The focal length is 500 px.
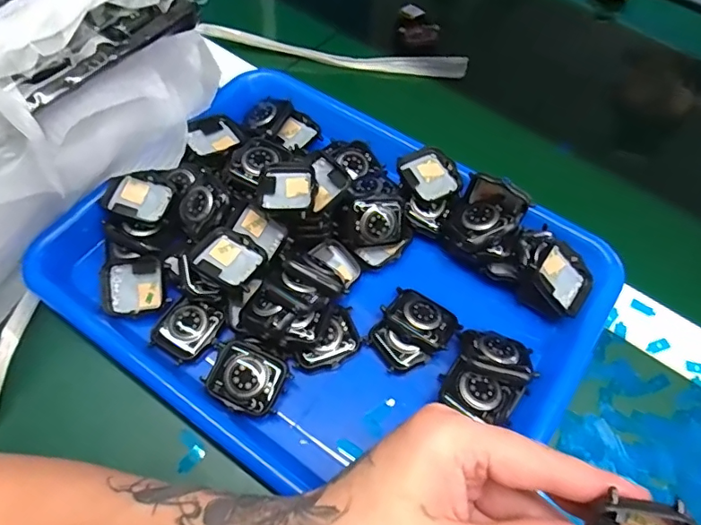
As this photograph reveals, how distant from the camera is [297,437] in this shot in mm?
298

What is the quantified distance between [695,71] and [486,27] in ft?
6.374

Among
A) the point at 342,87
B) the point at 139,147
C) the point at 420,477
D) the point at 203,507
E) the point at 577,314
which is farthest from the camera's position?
the point at 342,87

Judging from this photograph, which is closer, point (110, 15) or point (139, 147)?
point (110, 15)

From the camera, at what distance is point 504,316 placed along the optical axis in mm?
349

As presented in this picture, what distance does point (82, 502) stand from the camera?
0.733 feet

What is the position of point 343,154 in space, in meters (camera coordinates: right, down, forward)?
(-0.005, -0.082, 0.381)

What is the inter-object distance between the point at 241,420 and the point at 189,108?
0.232 meters

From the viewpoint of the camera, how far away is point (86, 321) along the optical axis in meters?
0.323

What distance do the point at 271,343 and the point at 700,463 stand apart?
0.268 m

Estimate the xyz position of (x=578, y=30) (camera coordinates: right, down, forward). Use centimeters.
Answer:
(85.6, -87.3, 188.9)

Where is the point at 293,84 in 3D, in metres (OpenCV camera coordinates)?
(-0.048, -0.151, 0.426)

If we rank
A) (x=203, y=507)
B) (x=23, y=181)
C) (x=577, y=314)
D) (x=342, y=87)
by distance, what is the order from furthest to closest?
(x=342, y=87)
(x=577, y=314)
(x=23, y=181)
(x=203, y=507)

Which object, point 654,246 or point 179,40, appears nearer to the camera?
point 179,40

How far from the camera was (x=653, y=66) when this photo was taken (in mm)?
909

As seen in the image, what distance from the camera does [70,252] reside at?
34.6 centimetres

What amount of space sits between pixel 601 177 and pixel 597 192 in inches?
1.14

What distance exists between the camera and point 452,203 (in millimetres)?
362

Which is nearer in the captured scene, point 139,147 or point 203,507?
point 203,507

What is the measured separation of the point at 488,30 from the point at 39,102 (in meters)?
2.582

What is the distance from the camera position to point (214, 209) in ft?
1.115

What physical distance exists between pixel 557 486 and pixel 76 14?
0.333 m

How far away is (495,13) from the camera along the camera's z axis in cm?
242.8
